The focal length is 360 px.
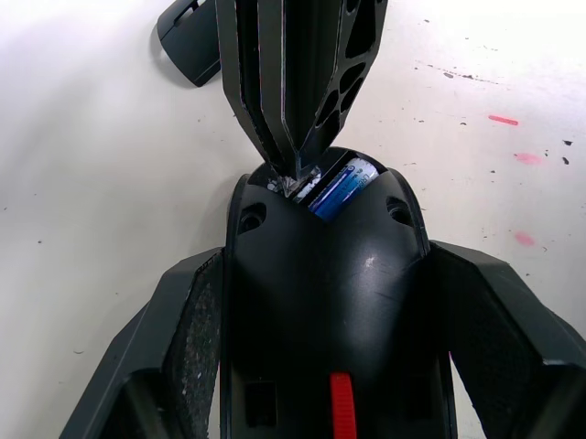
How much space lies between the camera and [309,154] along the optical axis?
3.94 inches

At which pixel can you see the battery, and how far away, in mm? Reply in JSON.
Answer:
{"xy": [341, 188], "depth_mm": 107}

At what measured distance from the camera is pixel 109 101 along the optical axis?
0.169 meters

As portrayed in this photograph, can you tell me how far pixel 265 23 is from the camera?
67 mm

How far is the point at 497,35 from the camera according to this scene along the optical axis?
18.4 centimetres

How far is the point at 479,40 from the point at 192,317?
0.197 metres

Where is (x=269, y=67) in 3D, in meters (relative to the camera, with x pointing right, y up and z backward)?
(-0.004, 0.030, -0.072)

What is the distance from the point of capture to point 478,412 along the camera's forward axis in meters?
0.069

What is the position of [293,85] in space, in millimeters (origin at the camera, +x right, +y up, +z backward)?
(0, 29, -77)

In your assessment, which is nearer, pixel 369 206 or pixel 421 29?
pixel 369 206

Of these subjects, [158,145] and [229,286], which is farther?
[158,145]

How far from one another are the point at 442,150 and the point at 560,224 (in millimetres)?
51

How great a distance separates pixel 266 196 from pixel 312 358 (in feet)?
0.162

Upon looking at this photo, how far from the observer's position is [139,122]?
6.36 inches

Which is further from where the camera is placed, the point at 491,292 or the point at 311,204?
the point at 311,204

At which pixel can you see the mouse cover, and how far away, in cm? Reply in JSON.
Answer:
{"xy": [188, 51], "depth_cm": 17.0}

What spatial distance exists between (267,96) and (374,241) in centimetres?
4.7

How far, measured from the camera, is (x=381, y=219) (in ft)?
0.334

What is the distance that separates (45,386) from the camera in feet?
0.358
